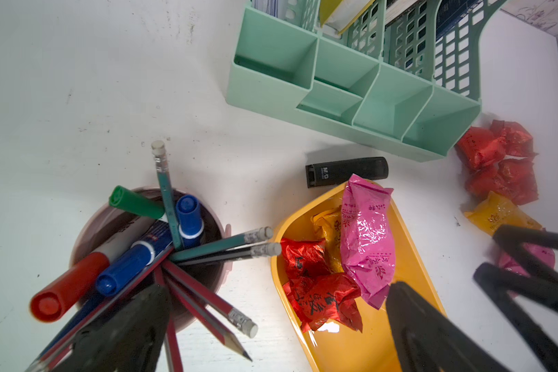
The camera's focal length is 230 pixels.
[request] How far must I push the gripper forward so the fingertips line up with the pen cup @ (x=108, y=219)? Give it in centimetres.
[reply] 6.8
[request] Sideways move to line up with the pen cup @ (x=108, y=219), please. Give it in centimetres.
[reply] left by 12.3
